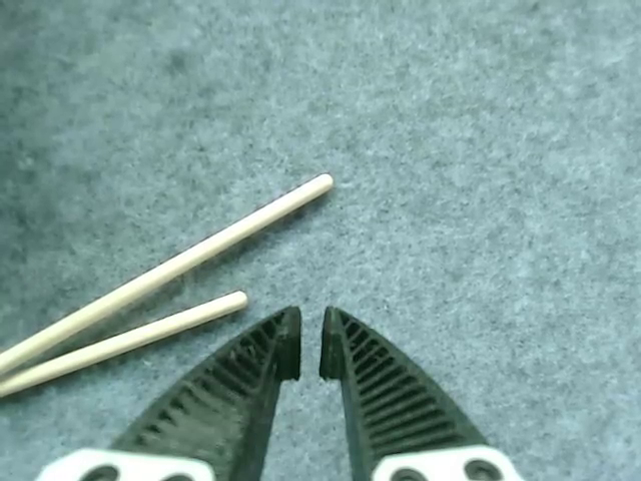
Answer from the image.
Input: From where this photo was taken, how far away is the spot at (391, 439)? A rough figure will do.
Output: ~8 centimeters.
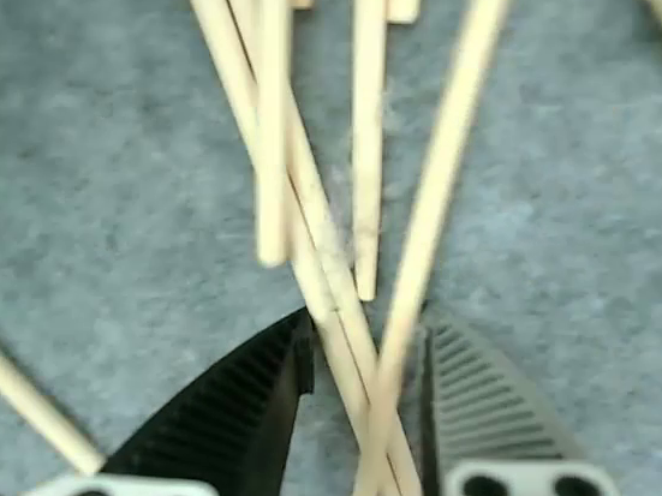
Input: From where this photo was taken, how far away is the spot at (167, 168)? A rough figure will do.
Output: ~14 centimeters.
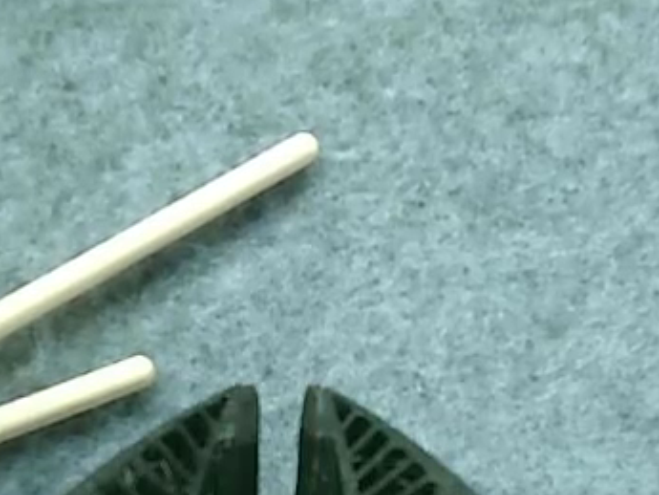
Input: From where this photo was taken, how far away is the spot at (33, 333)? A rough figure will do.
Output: ~21 centimeters.
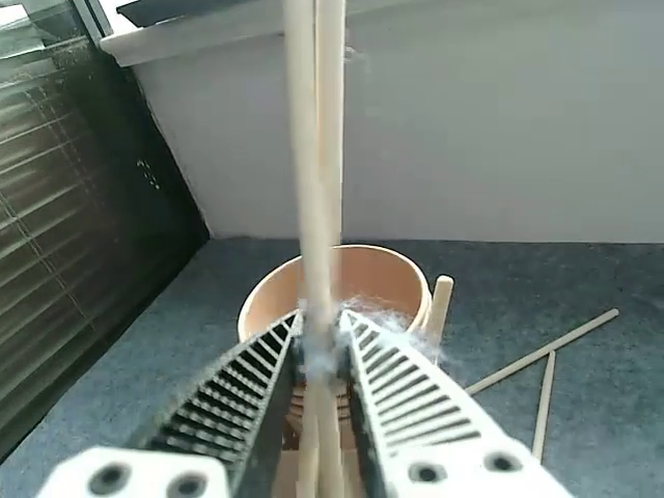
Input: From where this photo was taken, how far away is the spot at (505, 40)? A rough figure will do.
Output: ~39 centimeters.
